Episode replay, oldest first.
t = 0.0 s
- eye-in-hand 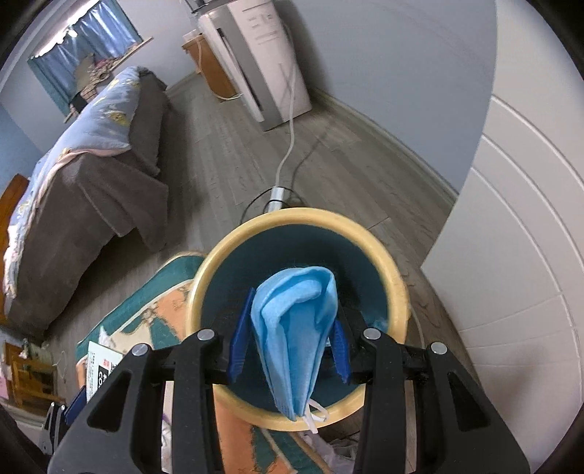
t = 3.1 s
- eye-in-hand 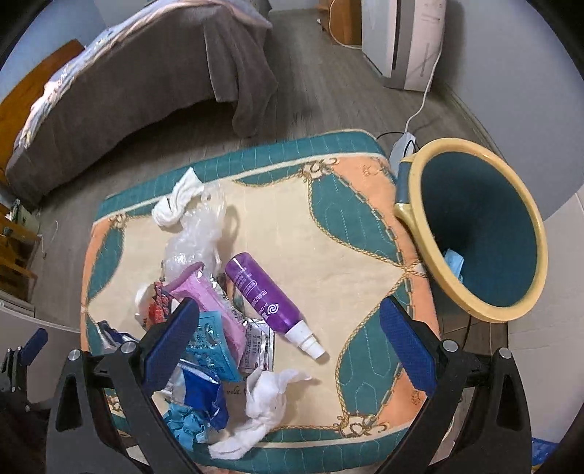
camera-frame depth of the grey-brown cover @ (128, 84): 45.5 cm
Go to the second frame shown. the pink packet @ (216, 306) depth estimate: 17.8 cm
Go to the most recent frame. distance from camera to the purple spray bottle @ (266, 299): 19.9 cm
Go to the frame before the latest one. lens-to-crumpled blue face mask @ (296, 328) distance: 8.6 cm
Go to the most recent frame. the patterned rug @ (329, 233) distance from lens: 24.1 cm
